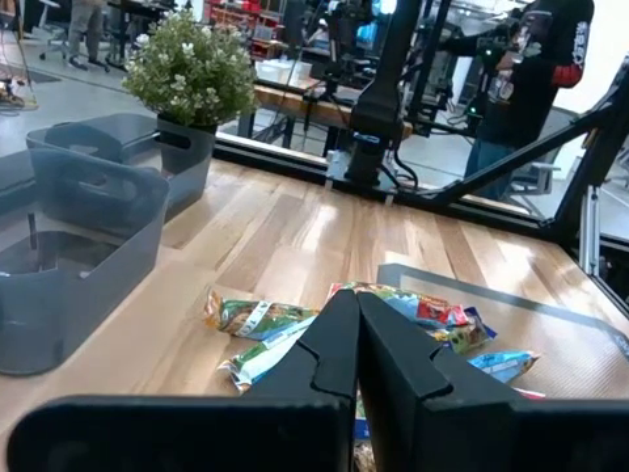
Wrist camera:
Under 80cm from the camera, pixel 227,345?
yes
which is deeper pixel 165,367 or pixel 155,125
pixel 155,125
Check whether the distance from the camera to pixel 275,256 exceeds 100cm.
no
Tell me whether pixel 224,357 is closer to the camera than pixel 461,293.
yes
